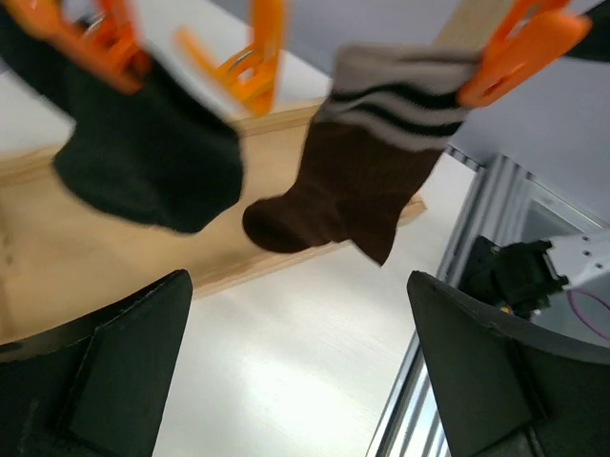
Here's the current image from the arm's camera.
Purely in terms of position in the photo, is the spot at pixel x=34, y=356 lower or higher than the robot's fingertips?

Lower

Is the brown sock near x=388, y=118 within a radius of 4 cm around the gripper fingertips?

No

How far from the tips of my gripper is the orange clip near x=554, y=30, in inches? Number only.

4.6

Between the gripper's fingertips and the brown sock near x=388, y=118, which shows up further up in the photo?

The brown sock near x=388, y=118

